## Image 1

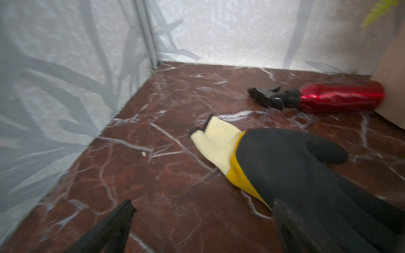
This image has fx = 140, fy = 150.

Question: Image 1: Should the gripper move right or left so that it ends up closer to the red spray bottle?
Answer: right

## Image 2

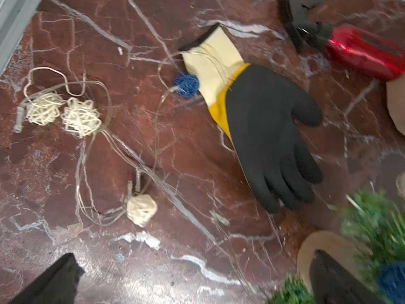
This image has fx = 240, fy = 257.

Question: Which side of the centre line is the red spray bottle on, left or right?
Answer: right

